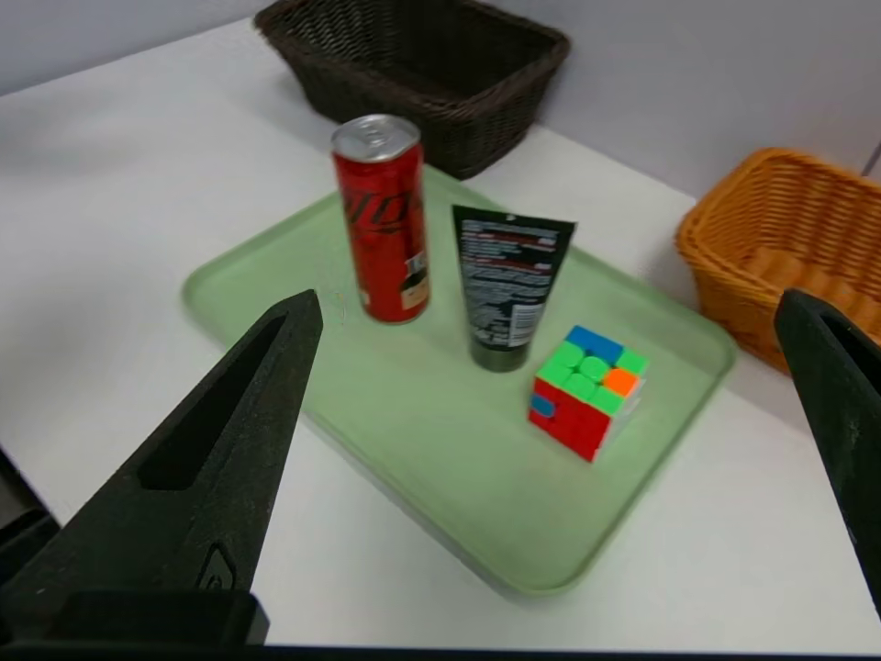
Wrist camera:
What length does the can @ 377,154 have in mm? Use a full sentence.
The object referred to as the can @ 377,154 is roughly 151 millimetres long.

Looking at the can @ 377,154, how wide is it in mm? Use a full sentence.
To fit around the can @ 377,154, the fingers should spread 53 millimetres.

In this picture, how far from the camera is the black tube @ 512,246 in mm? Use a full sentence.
The z-distance from the camera to the black tube @ 512,246 is 373 millimetres.

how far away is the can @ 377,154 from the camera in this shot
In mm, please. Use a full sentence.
Along the camera's viewing axis, the can @ 377,154 is 365 millimetres out.

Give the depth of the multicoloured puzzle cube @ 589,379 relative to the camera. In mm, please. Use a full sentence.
The z-distance from the camera to the multicoloured puzzle cube @ 589,379 is 373 millimetres.

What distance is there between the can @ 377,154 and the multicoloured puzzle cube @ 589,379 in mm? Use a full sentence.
In the real scene, the can @ 377,154 and the multicoloured puzzle cube @ 589,379 are separated by 191 millimetres, point to point.

